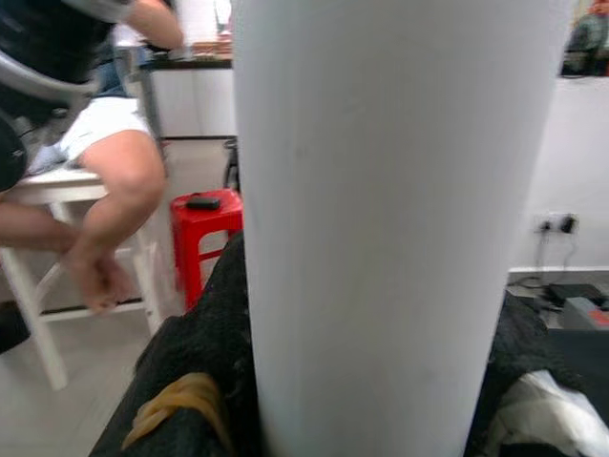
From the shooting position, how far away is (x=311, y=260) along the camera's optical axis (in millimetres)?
53

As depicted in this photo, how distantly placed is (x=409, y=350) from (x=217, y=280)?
35mm

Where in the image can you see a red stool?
[200,227]

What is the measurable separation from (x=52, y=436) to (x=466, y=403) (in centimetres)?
112.3

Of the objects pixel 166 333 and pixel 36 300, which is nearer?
pixel 166 333

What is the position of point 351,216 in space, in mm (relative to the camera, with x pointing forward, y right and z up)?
(49, 6, 2)

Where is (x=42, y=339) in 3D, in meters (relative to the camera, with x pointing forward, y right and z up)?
(0.939, -0.645, -0.273)

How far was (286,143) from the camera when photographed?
0.049 meters

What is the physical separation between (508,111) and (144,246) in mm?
1008

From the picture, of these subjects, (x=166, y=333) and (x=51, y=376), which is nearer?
(x=166, y=333)

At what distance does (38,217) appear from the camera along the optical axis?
839 millimetres

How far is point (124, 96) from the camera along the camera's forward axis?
35.65 inches

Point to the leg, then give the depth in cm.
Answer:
(391, 238), 4.9 cm

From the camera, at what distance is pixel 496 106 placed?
44 mm

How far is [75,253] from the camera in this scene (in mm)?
862

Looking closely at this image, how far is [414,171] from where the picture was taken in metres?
0.046

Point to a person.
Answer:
[136, 176]

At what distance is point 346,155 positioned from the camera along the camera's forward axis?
46 mm

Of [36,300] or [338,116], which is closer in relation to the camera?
[338,116]

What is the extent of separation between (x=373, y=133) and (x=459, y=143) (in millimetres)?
10
